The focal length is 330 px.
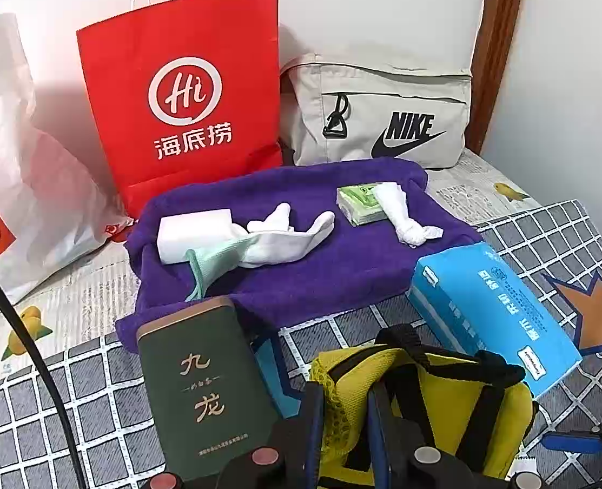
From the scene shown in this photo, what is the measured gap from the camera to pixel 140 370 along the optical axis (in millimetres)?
249

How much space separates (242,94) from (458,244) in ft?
0.987

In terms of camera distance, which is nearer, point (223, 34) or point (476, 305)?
point (476, 305)

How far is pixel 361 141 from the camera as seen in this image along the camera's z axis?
442 millimetres

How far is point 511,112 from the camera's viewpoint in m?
0.603

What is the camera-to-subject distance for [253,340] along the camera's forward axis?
0.276 m

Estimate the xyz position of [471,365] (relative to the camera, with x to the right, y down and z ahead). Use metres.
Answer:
(0.066, 0.045, 0.110)

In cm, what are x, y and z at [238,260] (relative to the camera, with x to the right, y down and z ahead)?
(-5.6, 1.3, 29.6)

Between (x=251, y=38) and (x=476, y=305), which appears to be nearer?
(x=476, y=305)

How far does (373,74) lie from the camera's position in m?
0.425

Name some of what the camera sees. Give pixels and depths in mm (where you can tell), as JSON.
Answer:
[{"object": "small green tissue pack", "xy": [359, 202], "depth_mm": 381}, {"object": "red paper bag", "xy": [186, 94], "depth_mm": 343}, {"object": "yellow bag", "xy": [456, 407], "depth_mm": 113}, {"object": "purple towel", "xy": [295, 278]}, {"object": "dark green box", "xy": [198, 386], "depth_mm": 183}, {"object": "beige Nike bag", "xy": [382, 116], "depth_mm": 436}]

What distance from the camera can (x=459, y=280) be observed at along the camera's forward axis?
0.254 metres

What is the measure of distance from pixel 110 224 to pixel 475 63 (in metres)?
0.775

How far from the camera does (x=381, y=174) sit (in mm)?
444

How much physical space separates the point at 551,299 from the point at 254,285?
342 millimetres

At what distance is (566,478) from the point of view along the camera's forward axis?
0.157 meters

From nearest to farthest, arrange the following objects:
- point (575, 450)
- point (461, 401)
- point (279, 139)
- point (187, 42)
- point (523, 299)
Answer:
point (461, 401) → point (575, 450) → point (523, 299) → point (187, 42) → point (279, 139)

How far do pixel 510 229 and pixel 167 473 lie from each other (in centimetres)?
45.5
